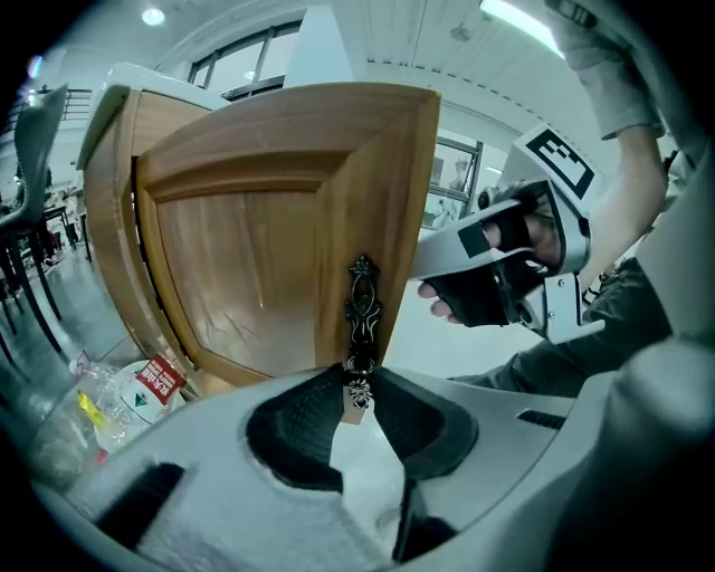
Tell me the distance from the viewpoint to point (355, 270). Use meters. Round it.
about 0.1 metres
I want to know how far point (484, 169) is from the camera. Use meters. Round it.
about 2.1 metres
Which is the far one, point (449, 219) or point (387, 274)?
point (449, 219)
